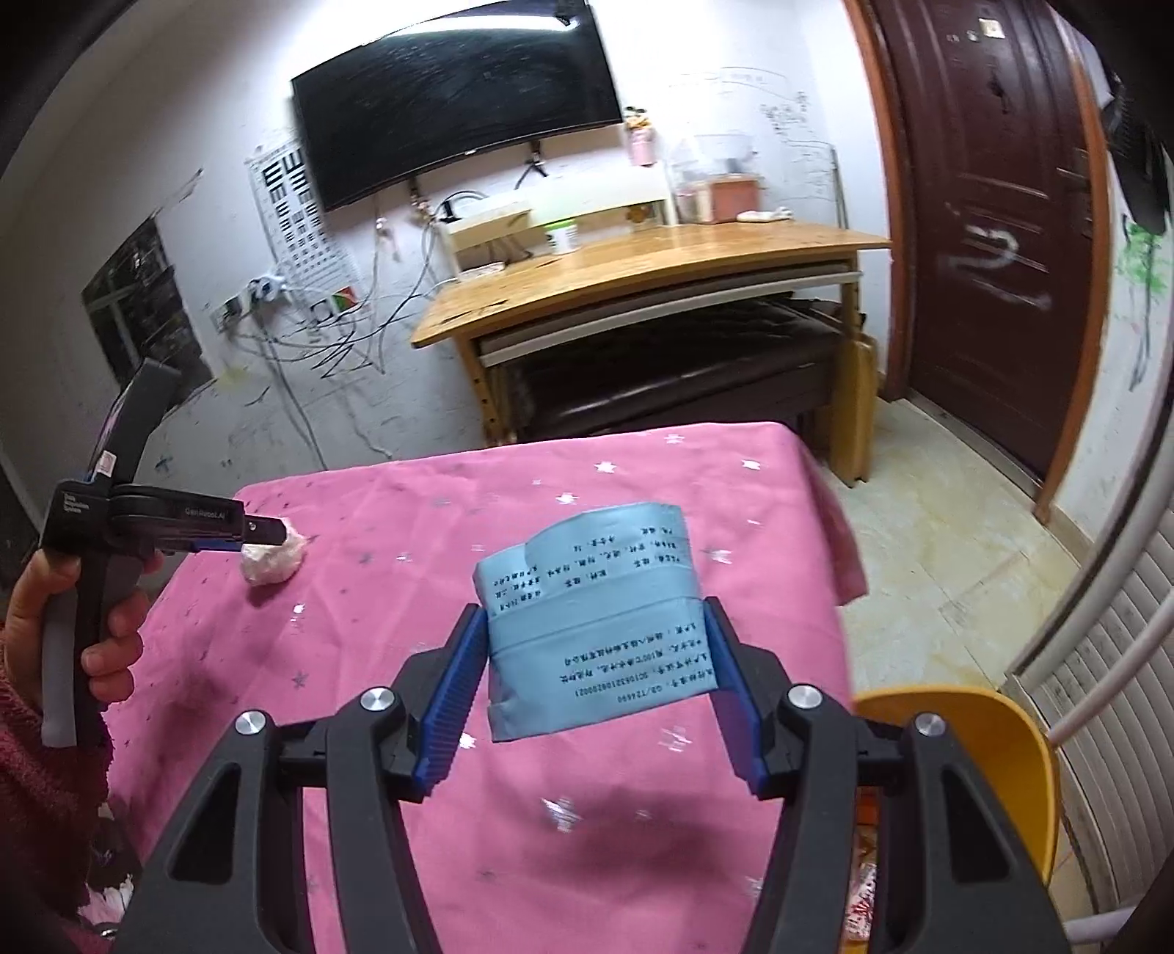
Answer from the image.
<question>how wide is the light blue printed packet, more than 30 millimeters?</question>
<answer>Yes</answer>
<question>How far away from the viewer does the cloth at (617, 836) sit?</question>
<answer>121 millimeters</answer>
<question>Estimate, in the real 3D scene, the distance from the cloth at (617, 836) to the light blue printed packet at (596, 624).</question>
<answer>90 millimeters</answer>
